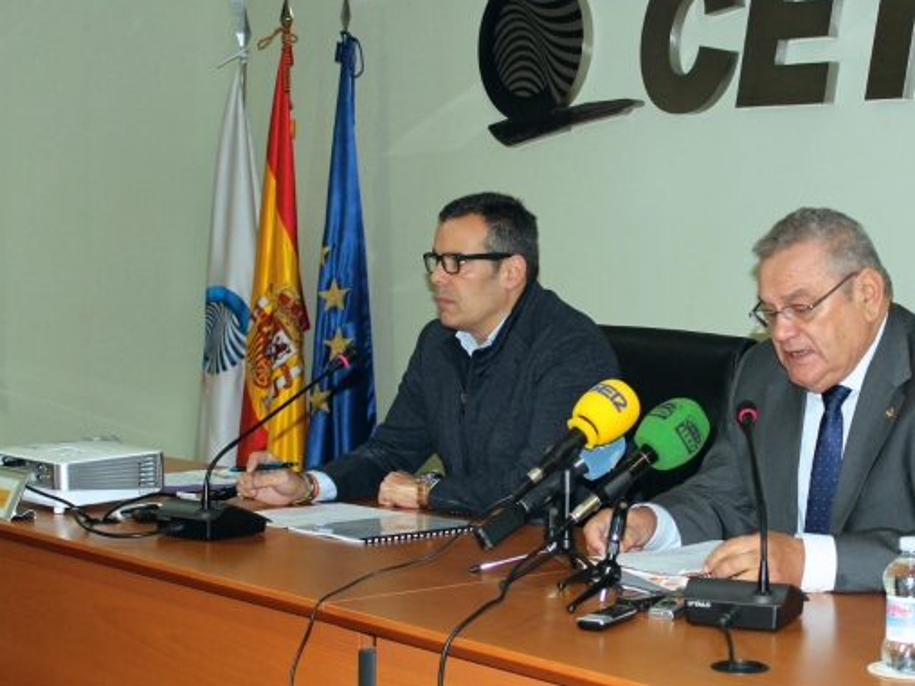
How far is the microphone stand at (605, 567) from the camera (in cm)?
200.4
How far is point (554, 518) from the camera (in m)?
2.074
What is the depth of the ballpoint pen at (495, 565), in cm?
221.1
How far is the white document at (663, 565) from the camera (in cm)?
215.6
